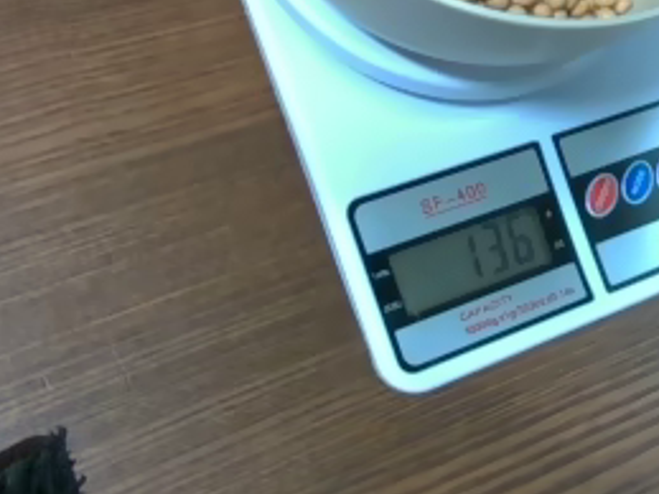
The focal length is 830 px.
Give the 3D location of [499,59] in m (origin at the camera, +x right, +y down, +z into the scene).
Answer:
(0.045, -0.049, 0.210)

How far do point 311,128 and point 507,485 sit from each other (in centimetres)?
12.9

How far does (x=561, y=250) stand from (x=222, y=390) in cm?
11.4

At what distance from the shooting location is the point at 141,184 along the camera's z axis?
0.274 m

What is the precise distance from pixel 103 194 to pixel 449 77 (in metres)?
0.113

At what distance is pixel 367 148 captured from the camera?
259mm

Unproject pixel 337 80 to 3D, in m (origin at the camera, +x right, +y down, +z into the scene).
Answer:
(0.003, -0.053, 0.262)

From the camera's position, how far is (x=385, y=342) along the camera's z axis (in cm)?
25.2

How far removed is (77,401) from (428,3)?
0.511 feet

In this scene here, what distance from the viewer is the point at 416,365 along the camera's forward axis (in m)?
0.253

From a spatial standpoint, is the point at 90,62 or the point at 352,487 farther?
the point at 90,62

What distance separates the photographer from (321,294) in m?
0.271

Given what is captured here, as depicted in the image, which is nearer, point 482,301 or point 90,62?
point 482,301

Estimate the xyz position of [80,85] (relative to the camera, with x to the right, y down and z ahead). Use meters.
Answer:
(-0.078, -0.052, 0.279)

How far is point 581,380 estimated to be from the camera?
0.890ft

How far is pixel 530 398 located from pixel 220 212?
0.385 feet

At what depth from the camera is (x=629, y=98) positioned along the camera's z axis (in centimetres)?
27.0

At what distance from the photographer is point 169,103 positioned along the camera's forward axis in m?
0.280

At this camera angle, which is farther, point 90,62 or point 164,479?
point 90,62

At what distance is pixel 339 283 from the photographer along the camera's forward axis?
0.892 feet

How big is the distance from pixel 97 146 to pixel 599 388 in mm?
181
